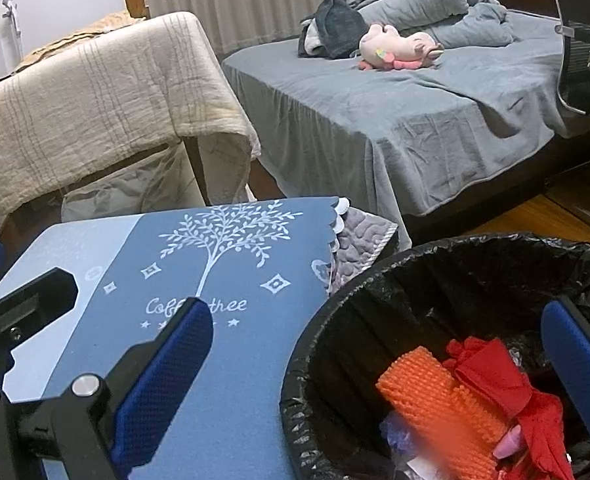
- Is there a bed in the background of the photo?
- Yes, there is.
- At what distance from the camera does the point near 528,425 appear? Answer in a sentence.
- I'd estimate 0.288 metres.
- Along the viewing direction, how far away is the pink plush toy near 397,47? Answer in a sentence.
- Its depth is about 1.192 metres.
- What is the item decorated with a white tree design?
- It is a tablecloth covering a table.
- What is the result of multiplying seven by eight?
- Seven multiplied by eight equals fifty-six.
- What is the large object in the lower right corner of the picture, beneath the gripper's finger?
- A lined trash bin
